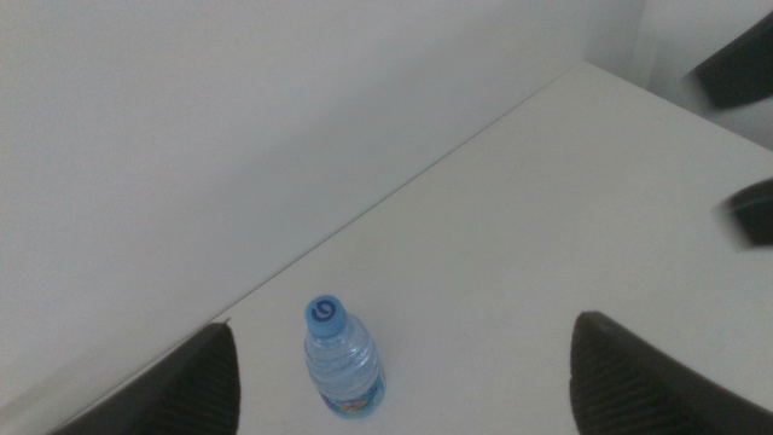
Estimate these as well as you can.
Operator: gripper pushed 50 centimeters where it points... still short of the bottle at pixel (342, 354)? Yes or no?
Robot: No
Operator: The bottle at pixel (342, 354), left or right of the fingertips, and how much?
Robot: 40 millimeters to the left
